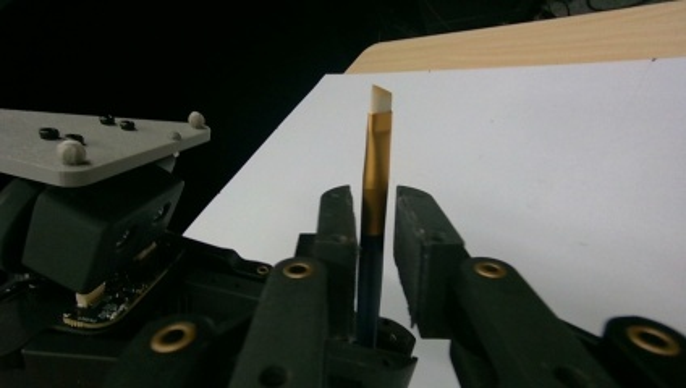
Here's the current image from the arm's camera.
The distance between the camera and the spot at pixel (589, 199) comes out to 8.4 inches.
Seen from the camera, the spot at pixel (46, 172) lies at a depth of 3.2 inches.
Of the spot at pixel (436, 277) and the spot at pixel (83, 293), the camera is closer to the spot at pixel (436, 277).
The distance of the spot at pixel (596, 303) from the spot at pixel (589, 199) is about 2.6 inches.
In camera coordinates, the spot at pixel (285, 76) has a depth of 48.3 inches.
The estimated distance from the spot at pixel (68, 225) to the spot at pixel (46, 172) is 0.7 inches.
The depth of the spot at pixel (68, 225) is 3.7 inches.
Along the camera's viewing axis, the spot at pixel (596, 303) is 7.1 inches out.
